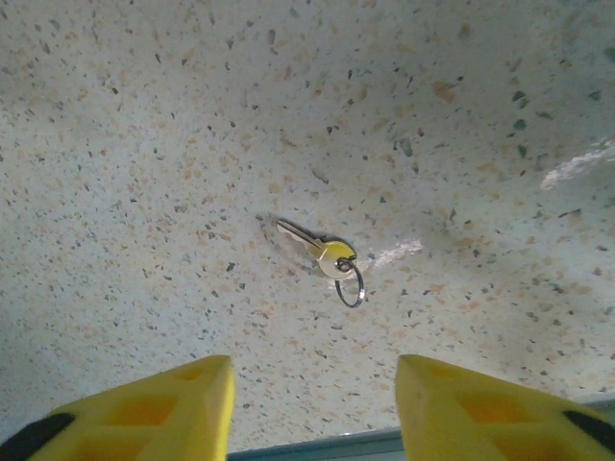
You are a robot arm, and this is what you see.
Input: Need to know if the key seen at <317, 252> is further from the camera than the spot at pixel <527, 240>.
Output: Yes
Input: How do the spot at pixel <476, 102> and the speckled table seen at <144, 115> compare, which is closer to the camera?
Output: spot at pixel <476, 102>
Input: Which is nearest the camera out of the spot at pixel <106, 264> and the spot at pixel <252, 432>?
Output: spot at pixel <106, 264>
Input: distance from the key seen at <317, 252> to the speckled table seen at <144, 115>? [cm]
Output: 7.3
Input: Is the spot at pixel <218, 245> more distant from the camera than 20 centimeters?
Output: No
